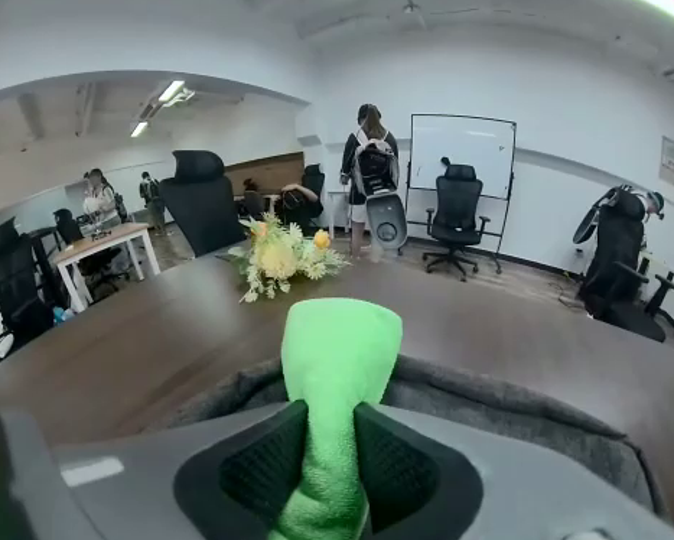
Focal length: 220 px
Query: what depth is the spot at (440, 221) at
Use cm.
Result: 230.3 cm
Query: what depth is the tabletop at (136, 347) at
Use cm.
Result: 21.1 cm
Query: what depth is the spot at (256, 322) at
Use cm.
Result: 27.1 cm
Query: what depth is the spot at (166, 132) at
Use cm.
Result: 470.2 cm
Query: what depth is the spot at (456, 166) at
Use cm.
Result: 211.2 cm
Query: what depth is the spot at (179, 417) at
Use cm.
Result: 9.7 cm
